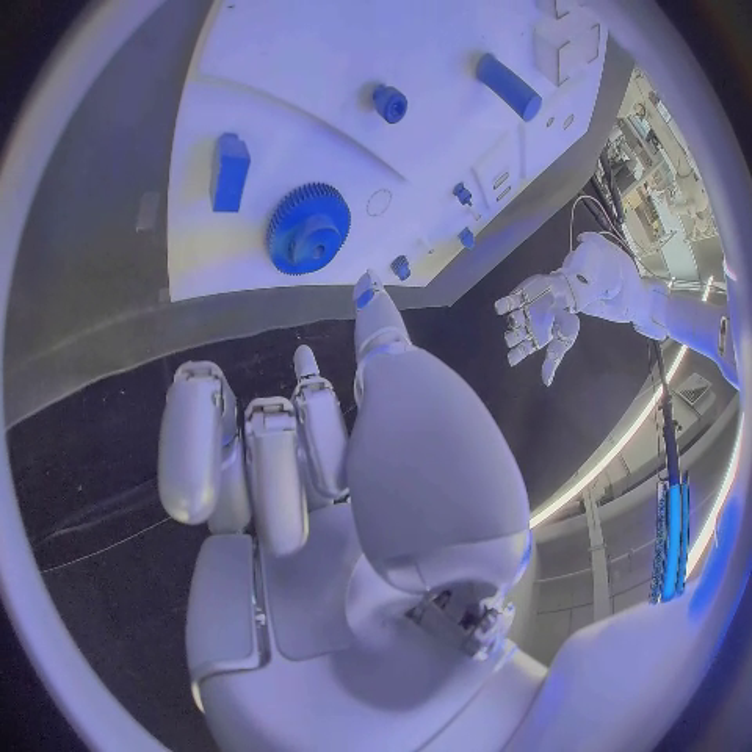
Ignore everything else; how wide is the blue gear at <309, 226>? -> 5.6 cm
